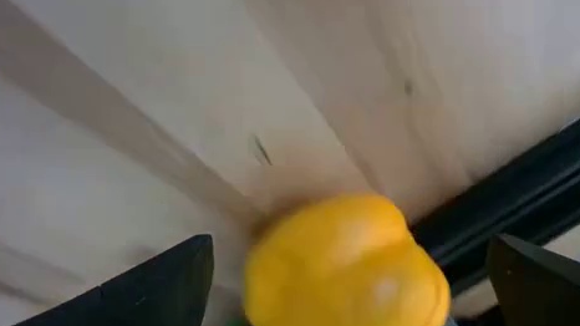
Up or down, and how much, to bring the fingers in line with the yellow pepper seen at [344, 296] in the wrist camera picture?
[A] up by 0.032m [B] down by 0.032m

[B] down by 0.032m

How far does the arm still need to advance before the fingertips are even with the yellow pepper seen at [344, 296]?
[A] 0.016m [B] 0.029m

[B] 0.029m

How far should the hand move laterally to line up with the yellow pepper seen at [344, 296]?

left by 0.004m

